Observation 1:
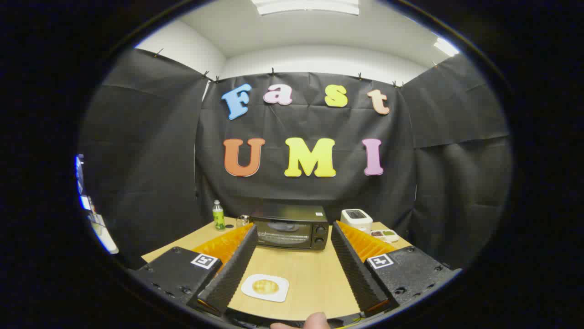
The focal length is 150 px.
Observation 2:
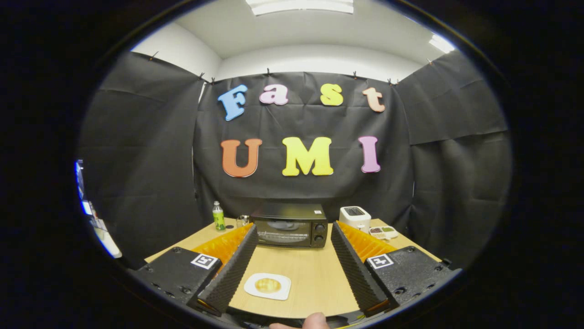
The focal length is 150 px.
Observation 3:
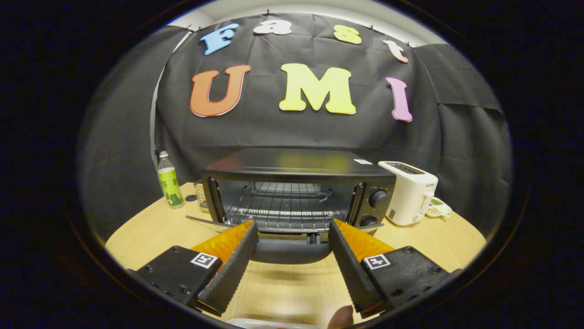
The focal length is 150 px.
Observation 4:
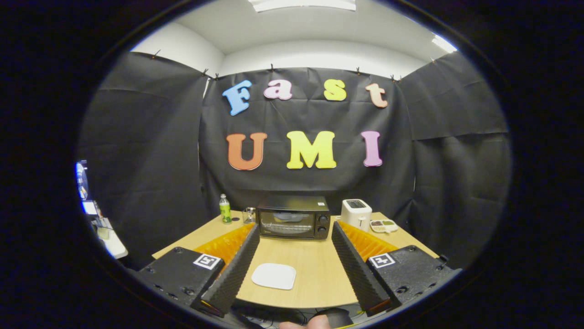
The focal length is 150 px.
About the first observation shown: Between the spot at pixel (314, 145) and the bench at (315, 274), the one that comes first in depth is the bench at (315, 274).
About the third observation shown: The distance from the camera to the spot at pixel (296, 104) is 57.1 centimeters.
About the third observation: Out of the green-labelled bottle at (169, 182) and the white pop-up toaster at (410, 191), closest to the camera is the white pop-up toaster.
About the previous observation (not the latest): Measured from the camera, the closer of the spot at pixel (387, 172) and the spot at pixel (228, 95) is the spot at pixel (387, 172).
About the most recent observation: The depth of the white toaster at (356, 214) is 61.7 centimeters.
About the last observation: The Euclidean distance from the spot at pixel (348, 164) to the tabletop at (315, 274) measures 84.2 centimeters.
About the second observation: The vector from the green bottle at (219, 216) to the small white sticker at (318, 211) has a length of 52.7 centimeters.
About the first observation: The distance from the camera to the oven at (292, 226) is 56.2 centimeters.
